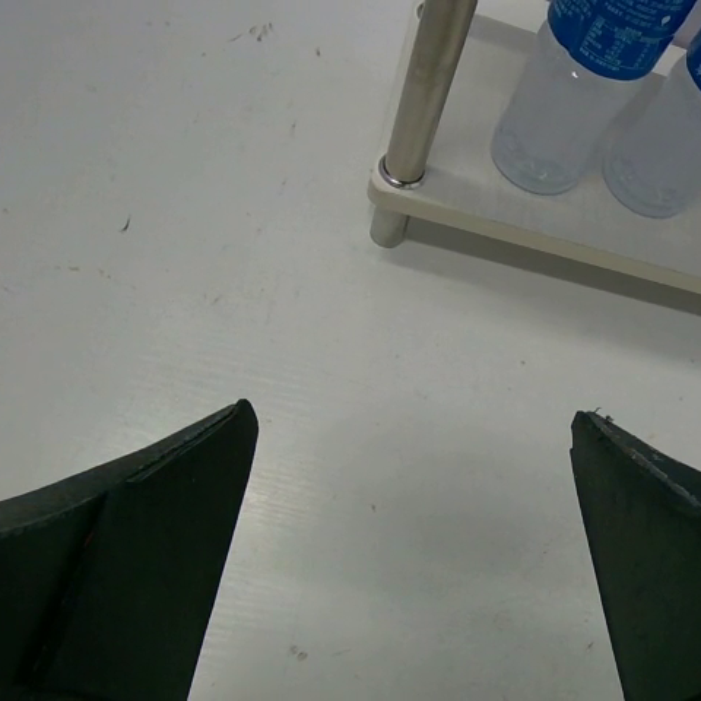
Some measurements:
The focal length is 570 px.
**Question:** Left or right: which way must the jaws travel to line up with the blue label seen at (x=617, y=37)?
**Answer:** The answer is right.

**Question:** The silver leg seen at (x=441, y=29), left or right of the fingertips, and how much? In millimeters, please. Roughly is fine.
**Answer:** Probably 7 millimeters right.

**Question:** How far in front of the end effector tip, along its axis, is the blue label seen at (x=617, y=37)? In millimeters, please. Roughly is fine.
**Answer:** 214 millimeters more.

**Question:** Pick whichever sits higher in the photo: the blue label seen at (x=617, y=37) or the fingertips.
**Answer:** The blue label seen at (x=617, y=37) is higher in the photo.

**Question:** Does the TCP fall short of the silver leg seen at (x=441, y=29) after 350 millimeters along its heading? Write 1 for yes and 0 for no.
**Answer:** 0

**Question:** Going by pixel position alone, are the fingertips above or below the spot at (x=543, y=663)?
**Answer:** The fingertips appear above the spot at (x=543, y=663) in the photo.

